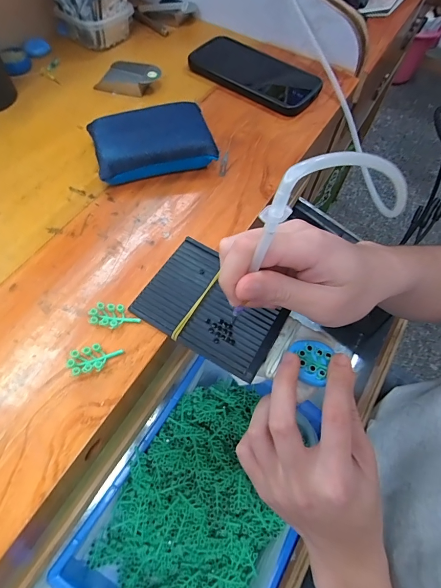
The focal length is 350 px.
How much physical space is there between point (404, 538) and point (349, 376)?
0.195 metres

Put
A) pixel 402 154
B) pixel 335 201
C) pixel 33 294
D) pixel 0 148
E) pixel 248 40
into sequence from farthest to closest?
1. pixel 402 154
2. pixel 335 201
3. pixel 248 40
4. pixel 0 148
5. pixel 33 294

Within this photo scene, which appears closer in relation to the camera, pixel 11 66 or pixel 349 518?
pixel 349 518

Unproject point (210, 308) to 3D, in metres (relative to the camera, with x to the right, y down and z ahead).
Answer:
(-0.008, 0.012, 0.272)

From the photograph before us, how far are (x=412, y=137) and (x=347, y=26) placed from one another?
62.14 inches

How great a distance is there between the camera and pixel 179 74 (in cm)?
43.4

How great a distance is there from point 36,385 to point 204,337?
120mm

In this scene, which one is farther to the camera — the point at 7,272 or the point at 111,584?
the point at 111,584

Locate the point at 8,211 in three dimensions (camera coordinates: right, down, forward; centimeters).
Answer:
(-19.4, -7.6, 31.6)

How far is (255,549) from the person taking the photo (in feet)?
1.273

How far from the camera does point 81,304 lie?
0.270 metres

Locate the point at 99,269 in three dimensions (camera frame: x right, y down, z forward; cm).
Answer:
(-10.1, -2.0, 28.6)

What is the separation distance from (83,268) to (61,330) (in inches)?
2.20

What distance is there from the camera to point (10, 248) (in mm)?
296

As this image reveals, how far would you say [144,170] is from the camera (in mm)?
329

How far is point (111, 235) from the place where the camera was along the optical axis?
12.04 inches

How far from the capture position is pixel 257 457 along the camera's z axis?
234 millimetres

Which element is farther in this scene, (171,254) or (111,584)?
(111,584)

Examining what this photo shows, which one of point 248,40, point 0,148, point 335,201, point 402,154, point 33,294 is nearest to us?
point 33,294

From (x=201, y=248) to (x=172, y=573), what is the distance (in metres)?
0.361

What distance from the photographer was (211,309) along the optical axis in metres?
0.271

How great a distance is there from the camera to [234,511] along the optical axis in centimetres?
37.2

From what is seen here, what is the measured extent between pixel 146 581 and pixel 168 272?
13.61 inches
